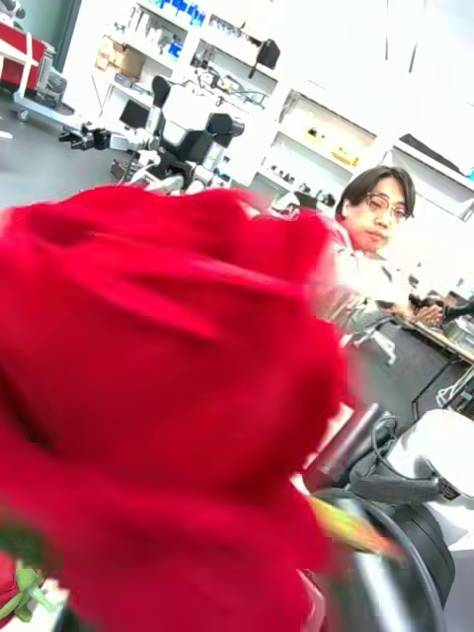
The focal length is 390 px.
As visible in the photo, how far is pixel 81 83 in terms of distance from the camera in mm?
6304

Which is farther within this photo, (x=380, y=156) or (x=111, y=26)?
(x=111, y=26)

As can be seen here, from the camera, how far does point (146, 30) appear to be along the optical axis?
19.071 feet

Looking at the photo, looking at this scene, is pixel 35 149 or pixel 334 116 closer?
pixel 35 149

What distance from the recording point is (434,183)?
5031 millimetres

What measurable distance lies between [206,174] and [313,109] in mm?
3936

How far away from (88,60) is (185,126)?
5.721 m

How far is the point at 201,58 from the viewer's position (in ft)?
18.197

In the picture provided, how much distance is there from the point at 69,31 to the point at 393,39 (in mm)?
4930

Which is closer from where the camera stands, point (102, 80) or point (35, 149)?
point (35, 149)

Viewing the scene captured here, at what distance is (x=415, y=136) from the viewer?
4888mm

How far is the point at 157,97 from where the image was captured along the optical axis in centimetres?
200.8

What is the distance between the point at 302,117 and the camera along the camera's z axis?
521.5cm

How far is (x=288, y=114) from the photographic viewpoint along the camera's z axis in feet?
17.252

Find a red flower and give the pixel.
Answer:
(168, 395)

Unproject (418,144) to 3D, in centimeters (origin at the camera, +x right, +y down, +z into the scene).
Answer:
(233.9, -219.4, 489.8)

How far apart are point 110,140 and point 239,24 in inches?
181.48

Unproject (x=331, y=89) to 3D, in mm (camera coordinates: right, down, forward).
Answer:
(1273, -3001, 5067)
